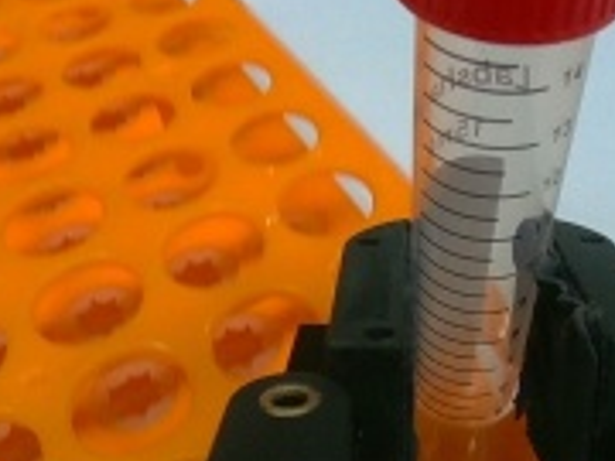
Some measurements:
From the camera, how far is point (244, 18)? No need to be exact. 8 in
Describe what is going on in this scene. A black gripper is holding a clear plastic tube with printed graduation marks and a screw cap. Beside it is an orange rack with rows of round holes, set against a pale background.
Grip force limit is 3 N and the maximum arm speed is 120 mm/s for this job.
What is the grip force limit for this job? 3 N
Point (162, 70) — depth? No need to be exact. 7 in
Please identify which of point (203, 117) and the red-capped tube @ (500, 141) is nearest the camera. The red-capped tube @ (500, 141)
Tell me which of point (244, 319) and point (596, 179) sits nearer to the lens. Point (244, 319)
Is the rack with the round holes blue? No, it's orange.
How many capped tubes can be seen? There is one capped tube.
